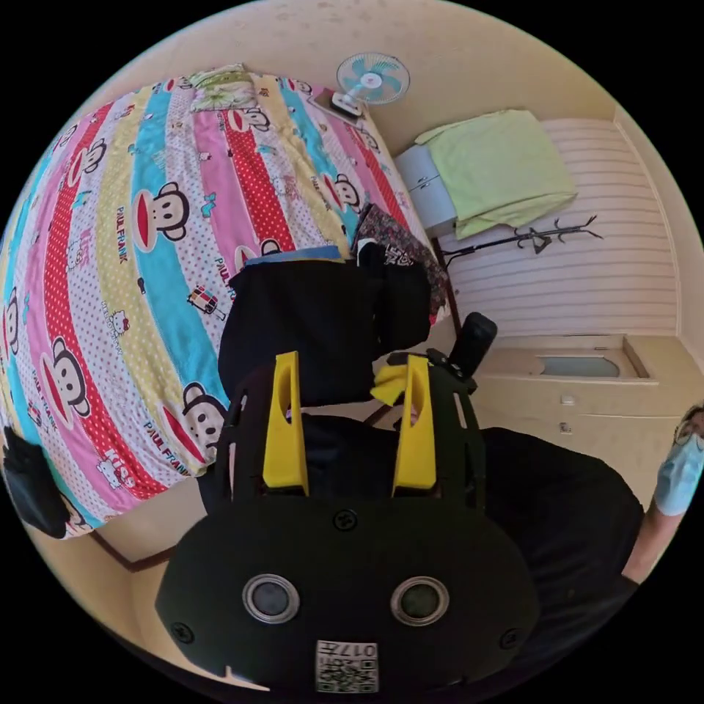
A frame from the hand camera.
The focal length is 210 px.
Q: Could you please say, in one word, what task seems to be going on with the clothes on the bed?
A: Folding
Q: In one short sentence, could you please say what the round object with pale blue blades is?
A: It is an electric fan.
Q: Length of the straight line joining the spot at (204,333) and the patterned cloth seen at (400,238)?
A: 80.3cm
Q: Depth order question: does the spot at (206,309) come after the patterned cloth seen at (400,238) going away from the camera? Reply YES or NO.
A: NO
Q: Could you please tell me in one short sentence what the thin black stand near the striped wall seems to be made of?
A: It seems to be made of metal.
